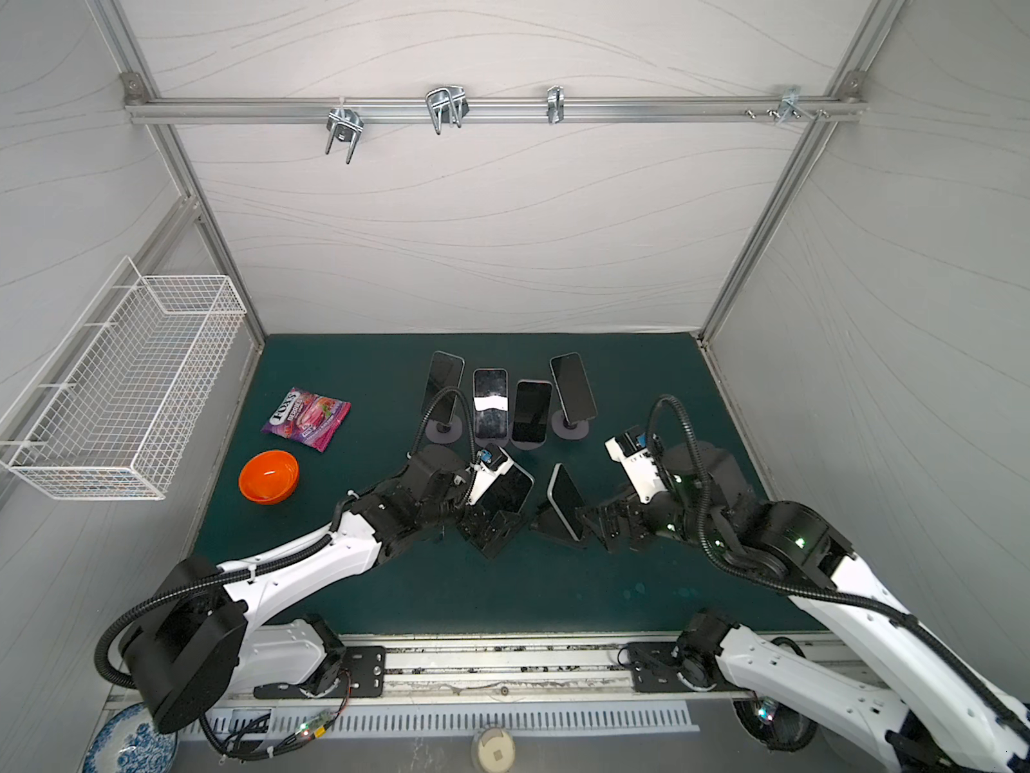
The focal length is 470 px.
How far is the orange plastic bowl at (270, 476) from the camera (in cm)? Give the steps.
True size ≈ 11.4 cm
Opposite edges: (248, 497), (291, 454)
Size in pixels = √((291 − 248)² + (497 − 454)²) = 61 px
Depth = focal length × true size / size in pixels = 470 × 11.4 / 61 = 87.8 cm
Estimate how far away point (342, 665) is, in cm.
75.3
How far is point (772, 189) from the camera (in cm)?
97.6
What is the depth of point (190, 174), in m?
0.91
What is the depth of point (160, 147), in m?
0.86
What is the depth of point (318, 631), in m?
0.66
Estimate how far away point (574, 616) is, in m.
0.82
